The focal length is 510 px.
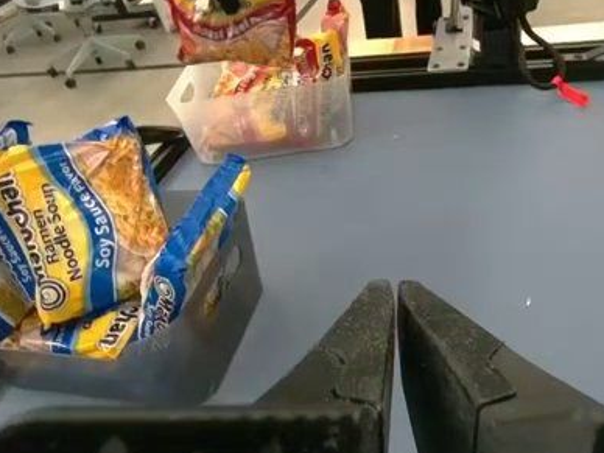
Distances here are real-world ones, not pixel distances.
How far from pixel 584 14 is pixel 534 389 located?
3294mm

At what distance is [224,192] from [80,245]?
0.375 ft

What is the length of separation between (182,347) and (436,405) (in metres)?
0.26

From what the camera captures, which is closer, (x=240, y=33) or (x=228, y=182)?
(x=228, y=182)

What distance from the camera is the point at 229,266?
347mm

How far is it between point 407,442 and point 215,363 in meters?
0.13

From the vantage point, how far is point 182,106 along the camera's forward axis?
0.54m

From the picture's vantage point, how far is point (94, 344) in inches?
14.05

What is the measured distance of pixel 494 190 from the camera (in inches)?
17.21

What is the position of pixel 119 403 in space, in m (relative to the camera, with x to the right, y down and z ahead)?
(-0.124, 0.122, 0.361)

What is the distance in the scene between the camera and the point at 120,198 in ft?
1.24

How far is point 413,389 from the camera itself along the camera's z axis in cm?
8.6

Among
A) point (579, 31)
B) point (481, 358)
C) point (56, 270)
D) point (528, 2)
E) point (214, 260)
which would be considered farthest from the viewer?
point (579, 31)

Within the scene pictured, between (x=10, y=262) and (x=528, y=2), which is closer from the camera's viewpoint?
(x=10, y=262)

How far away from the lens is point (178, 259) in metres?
0.28

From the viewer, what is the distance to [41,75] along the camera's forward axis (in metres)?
3.90

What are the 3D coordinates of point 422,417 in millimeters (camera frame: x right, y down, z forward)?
(20, 31, 80)

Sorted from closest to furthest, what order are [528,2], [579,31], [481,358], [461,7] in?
[481,358] < [528,2] < [579,31] < [461,7]

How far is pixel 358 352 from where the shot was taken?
7.2cm

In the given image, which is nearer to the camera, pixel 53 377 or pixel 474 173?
pixel 53 377

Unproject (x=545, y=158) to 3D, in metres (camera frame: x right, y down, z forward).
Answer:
(0.232, -0.065, 0.457)

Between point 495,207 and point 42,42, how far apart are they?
16.413 feet

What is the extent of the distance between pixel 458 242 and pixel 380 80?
30.8cm
